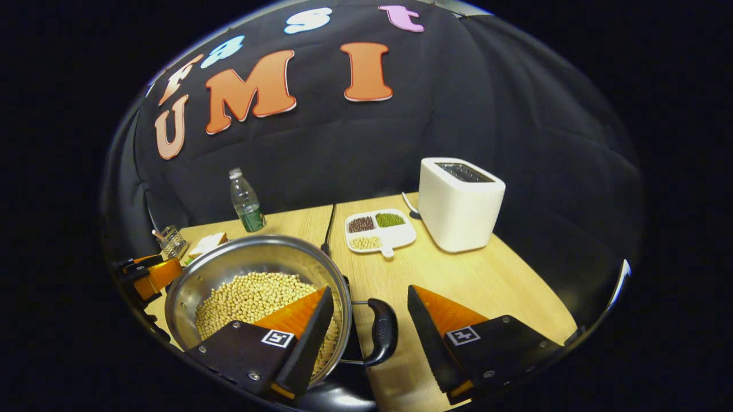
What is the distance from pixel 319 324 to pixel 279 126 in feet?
1.952

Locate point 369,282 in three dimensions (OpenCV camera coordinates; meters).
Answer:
(0.002, 0.137, 0.281)

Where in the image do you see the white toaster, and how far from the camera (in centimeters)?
[461,203], 25.8 centimeters

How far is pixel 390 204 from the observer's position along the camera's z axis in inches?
21.10

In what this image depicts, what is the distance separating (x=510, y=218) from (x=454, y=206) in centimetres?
53.1

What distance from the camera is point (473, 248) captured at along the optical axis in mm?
303

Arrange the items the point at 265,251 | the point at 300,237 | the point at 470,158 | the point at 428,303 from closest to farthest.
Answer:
the point at 428,303 → the point at 265,251 → the point at 300,237 → the point at 470,158

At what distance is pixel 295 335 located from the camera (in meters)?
0.068

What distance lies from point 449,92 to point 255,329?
765 mm

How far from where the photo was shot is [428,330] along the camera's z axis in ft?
0.269

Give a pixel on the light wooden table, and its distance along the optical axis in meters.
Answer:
(487, 280), 0.237 meters

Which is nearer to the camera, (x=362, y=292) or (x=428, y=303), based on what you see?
(x=428, y=303)

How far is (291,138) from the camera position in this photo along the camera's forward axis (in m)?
0.505

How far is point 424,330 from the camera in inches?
3.42

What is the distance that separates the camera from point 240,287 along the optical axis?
20.8 cm

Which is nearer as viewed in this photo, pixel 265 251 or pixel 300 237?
pixel 265 251

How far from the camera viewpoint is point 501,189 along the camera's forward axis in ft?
0.805

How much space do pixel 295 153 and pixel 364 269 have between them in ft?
1.518

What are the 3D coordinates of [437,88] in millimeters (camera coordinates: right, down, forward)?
(240, -479, 462)
